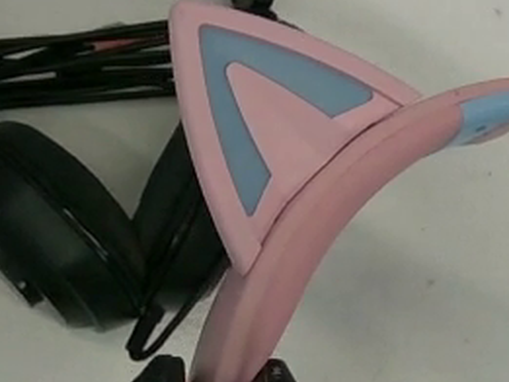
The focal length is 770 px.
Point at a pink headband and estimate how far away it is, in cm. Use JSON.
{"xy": [301, 131], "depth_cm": 14.4}
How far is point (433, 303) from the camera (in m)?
0.372
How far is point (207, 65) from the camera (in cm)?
14.2
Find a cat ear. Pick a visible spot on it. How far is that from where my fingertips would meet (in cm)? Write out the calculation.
Where the fingertips would meet: at (217, 372), depth ≈ 14.9 cm
Cat ear: at (274, 98), depth ≈ 14.4 cm
Ahead = object depth - fingertip depth = 14.4 - 14.9 = -0.5 cm
Right of the fingertips ≈ 1.1 cm
Down from the fingertips ≈ -5.2 cm
Distance = √(ahead² + right² + down²) = √((-0.5)² + 1.1² + (-5.2)²) = 5.3 cm
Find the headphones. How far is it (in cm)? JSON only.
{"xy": [22, 199], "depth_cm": 26.8}
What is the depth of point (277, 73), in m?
0.146
